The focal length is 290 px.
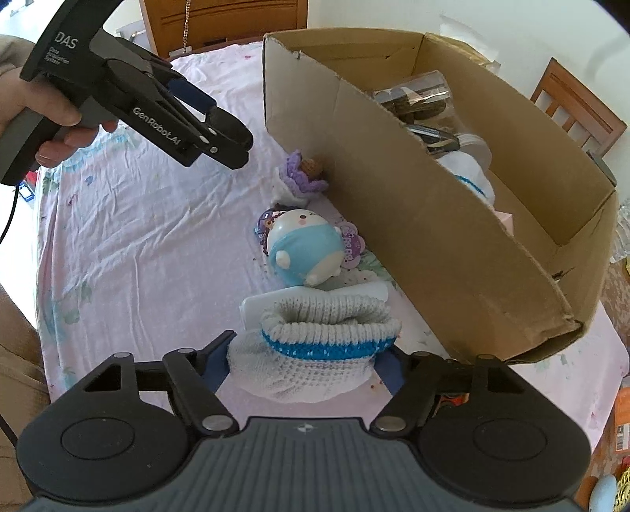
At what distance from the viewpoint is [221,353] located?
0.11 m

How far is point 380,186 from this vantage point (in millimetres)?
162

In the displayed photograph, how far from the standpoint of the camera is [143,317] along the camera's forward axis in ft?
0.58

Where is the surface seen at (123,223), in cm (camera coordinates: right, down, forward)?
(-15.3, -3.9, 21.0)

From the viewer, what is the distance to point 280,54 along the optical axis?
0.579 feet

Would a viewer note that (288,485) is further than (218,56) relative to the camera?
No

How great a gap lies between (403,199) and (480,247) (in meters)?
0.05

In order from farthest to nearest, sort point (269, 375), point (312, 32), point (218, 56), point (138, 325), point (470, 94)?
point (218, 56)
point (470, 94)
point (312, 32)
point (138, 325)
point (269, 375)

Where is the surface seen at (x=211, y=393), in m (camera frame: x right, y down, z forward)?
(-0.024, 0.032, 0.068)

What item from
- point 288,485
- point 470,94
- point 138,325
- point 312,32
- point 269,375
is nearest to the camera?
point 288,485

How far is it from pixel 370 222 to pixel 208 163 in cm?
15.9

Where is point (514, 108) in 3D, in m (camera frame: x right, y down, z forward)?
(0.218, -0.168, 0.211)

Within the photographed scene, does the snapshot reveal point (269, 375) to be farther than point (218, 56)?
No

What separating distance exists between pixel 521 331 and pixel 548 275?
3.5cm

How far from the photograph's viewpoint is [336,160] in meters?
0.19

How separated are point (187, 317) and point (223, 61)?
0.41 meters

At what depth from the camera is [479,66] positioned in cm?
21.8

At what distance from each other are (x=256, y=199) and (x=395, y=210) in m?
0.12

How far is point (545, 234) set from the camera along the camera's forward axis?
243mm

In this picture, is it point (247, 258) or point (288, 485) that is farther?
point (247, 258)

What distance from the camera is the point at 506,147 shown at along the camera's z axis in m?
0.24

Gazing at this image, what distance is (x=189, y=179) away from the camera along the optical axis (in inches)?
9.33

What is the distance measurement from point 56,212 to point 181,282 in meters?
0.17
